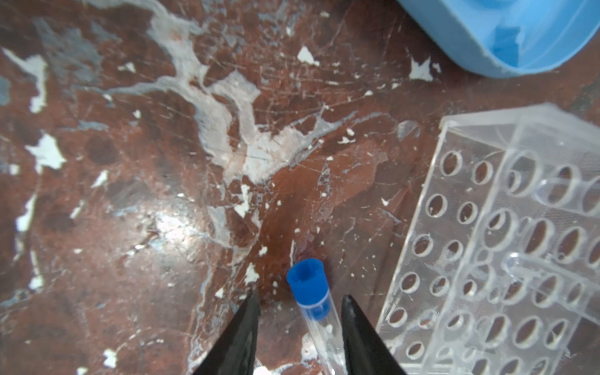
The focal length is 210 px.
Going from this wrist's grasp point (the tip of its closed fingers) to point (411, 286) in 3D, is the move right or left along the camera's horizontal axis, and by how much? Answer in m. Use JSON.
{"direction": "right", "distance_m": 0.061}

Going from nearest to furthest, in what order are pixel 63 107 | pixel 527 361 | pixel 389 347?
pixel 63 107 < pixel 389 347 < pixel 527 361

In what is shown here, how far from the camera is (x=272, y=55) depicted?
0.253 ft

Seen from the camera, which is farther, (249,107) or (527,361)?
(527,361)

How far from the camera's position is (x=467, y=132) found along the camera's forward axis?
0.314 ft

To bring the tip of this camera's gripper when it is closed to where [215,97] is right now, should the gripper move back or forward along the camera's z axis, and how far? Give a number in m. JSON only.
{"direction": "back", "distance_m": 0.018}

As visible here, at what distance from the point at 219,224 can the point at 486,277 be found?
0.486ft

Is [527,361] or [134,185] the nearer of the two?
[134,185]

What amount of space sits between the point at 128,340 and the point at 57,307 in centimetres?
2.9

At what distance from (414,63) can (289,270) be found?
0.324 ft

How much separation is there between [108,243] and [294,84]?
91 millimetres

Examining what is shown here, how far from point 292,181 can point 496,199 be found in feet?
0.351

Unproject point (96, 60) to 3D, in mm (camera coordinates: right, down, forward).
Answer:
(-65, -38, 68)

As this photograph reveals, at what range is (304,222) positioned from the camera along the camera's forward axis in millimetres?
94

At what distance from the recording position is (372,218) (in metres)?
0.100

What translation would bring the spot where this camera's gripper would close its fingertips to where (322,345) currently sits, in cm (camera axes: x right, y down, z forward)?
(1.3, 2.7, 1.6)

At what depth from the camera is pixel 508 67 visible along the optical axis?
7.6 cm

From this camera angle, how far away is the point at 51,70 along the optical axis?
66 millimetres

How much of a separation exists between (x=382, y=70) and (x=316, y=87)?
0.095ft

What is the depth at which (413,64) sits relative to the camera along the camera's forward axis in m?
0.088

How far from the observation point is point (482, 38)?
8.7 centimetres

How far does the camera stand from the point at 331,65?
8.2 cm

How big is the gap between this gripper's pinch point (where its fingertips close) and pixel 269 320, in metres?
0.018

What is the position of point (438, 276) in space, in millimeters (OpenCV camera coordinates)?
(75, 45, 113)

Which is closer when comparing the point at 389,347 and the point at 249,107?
the point at 249,107

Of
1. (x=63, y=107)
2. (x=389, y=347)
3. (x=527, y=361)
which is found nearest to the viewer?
(x=63, y=107)

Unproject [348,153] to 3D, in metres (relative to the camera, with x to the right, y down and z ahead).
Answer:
(0.021, -0.013, 0.091)
